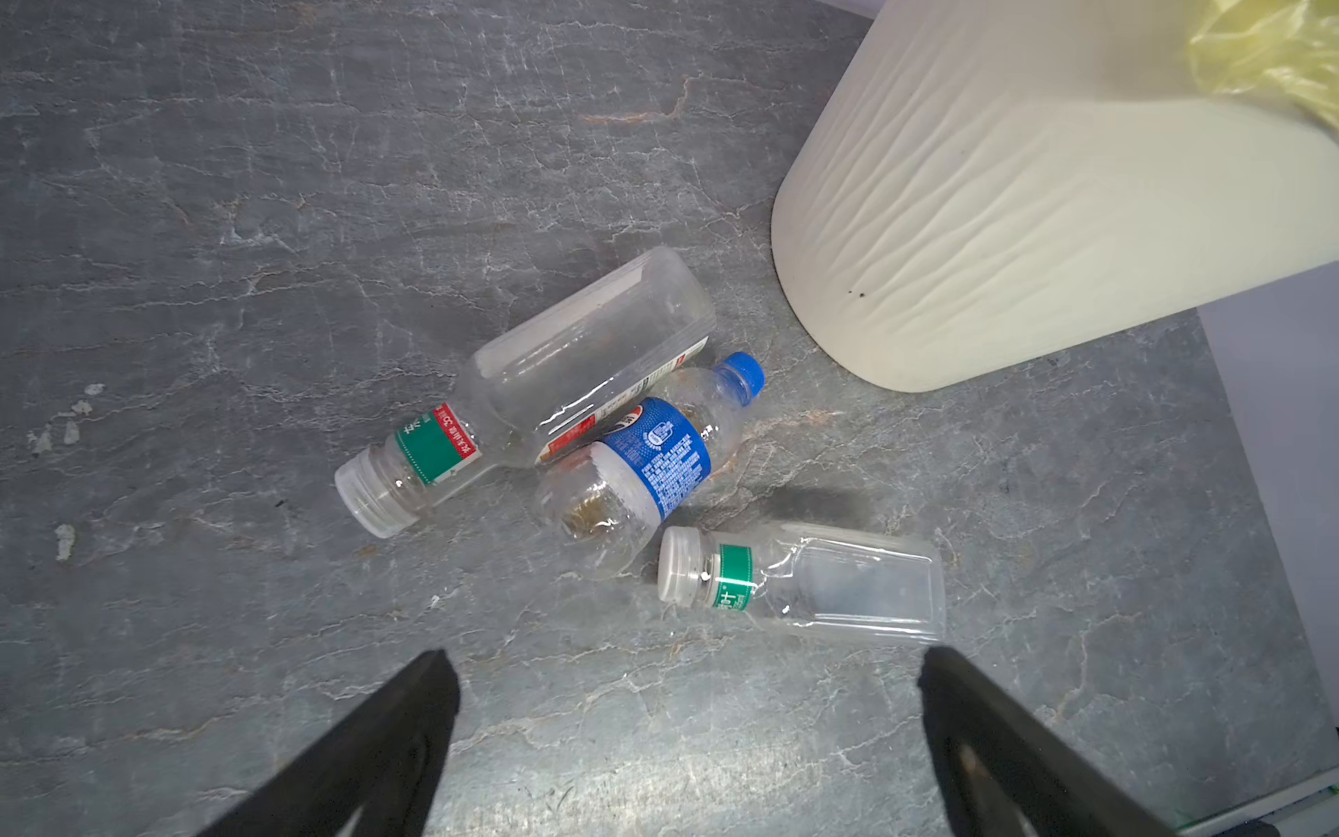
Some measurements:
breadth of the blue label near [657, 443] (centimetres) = 5.2
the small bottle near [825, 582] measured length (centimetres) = 16.3
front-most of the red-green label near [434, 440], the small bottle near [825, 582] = red-green label
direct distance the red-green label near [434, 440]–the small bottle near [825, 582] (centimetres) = 21.7
